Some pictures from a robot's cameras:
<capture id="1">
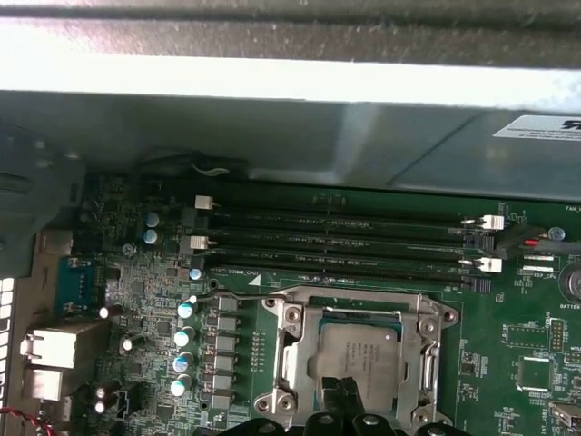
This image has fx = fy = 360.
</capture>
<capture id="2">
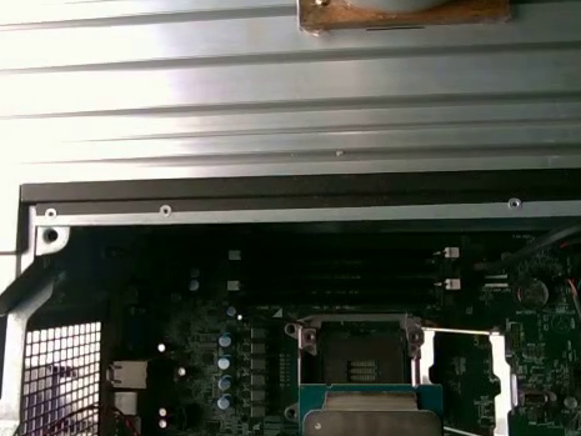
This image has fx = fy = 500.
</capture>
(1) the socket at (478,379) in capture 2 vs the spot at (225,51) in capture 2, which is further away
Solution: spot at (225,51) in capture 2
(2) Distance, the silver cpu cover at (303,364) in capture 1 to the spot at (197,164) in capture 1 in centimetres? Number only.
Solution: 11.1
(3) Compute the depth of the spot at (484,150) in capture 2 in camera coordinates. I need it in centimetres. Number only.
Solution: 35.9
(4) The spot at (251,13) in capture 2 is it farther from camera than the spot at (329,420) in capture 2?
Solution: yes
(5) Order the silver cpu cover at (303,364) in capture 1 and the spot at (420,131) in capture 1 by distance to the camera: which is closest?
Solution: spot at (420,131) in capture 1
